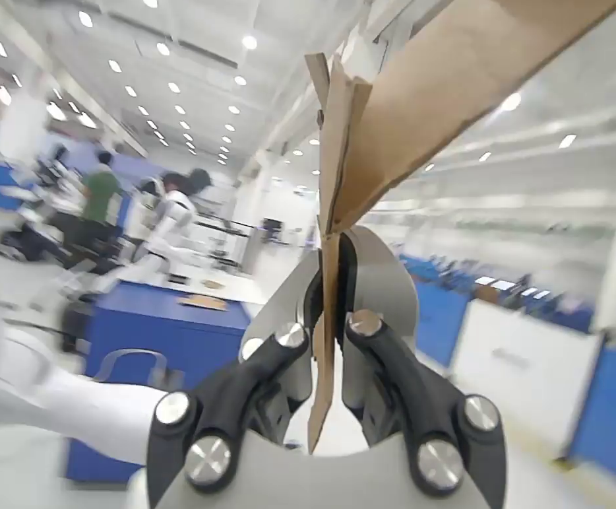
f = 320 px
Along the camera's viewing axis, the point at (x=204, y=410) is 7.1 centimetres out.
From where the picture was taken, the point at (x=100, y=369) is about 118.7 centimetres away.
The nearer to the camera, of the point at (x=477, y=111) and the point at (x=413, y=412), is the point at (x=413, y=412).
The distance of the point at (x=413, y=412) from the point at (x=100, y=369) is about 143.4 centimetres.
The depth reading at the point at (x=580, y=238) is 400.0 centimetres.
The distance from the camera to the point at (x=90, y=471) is 112.4 centimetres.
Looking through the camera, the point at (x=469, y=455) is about 6.2 centimetres away.
